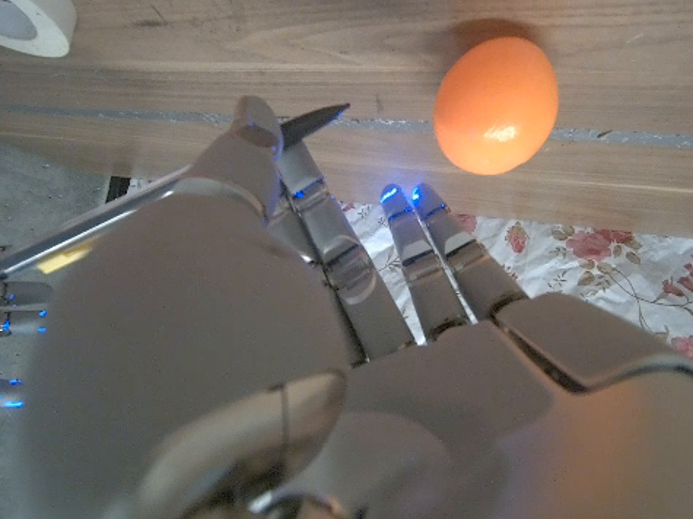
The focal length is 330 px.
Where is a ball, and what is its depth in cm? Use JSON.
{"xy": [496, 104], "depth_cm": 18.5}
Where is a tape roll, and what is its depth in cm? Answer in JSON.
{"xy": [3, 22], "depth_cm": 24.5}
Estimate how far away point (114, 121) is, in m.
0.429
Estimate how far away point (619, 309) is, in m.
0.474
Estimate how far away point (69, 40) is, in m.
0.243
